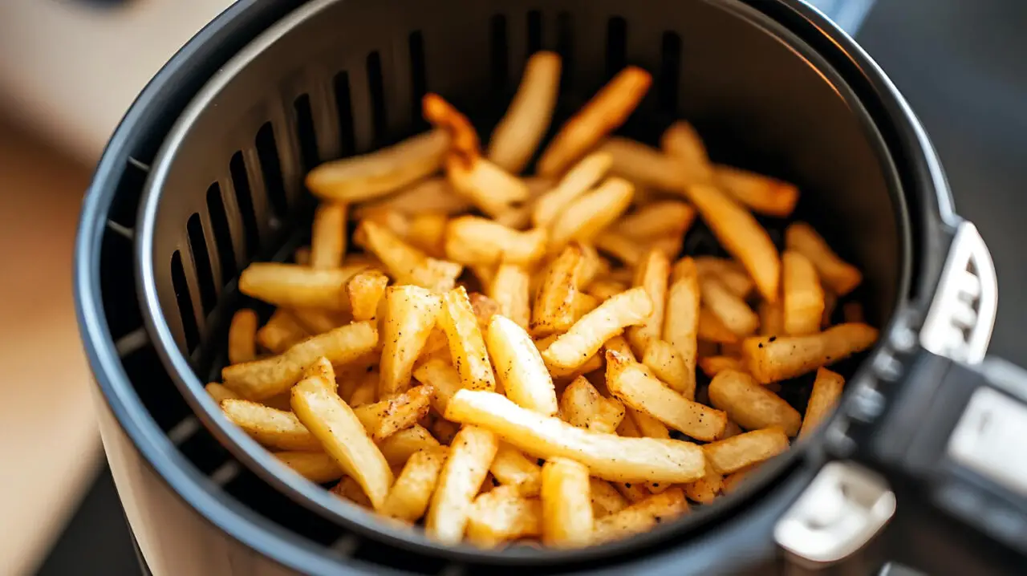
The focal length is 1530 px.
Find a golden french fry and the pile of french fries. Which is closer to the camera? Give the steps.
Golden french fry: pixel (578, 441), depth ≈ 38.5 cm
Pile of french fries: pixel (536, 330), depth ≈ 43.0 cm
Depths: 38.5 < 43.0
Closer: golden french fry
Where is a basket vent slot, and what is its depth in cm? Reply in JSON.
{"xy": [271, 169], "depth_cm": 47.0}
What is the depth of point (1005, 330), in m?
0.47
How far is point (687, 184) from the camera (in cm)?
46.6
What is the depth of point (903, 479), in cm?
32.5
